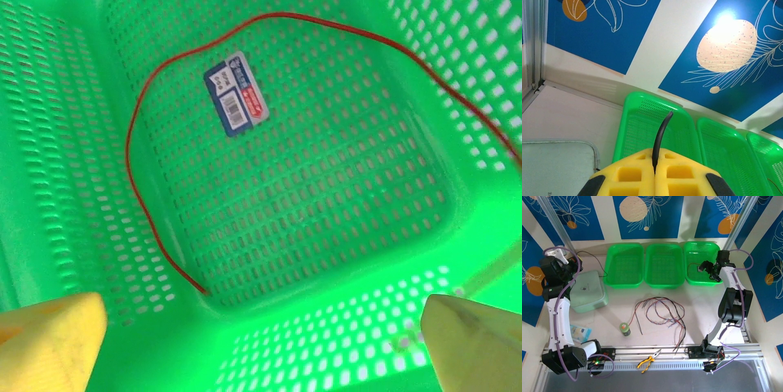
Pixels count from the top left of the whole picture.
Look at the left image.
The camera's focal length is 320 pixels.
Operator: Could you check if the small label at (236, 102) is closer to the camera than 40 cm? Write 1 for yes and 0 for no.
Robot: 1
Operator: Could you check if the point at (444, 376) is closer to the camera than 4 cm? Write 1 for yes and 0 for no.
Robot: 0
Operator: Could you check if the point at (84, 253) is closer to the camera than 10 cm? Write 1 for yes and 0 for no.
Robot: 0
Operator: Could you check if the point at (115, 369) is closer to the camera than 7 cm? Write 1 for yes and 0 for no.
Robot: 0
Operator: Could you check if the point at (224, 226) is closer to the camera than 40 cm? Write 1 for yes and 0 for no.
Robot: 1
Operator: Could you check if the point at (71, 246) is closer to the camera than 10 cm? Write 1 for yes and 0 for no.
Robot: 0
